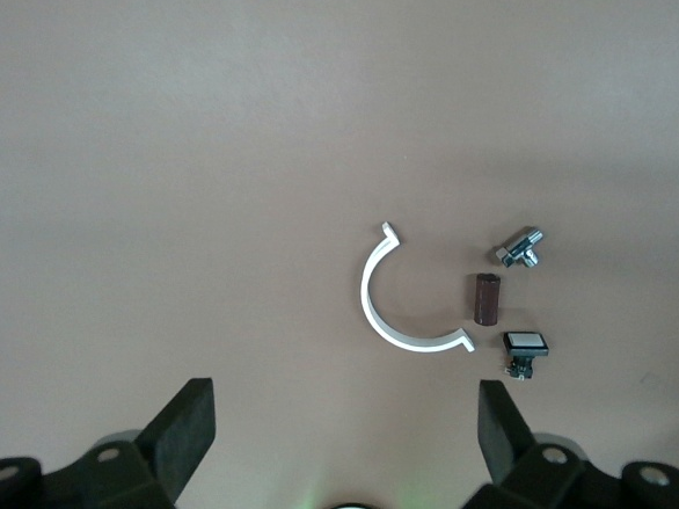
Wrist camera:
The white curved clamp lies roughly 43.2 centimeters from the fingertips.
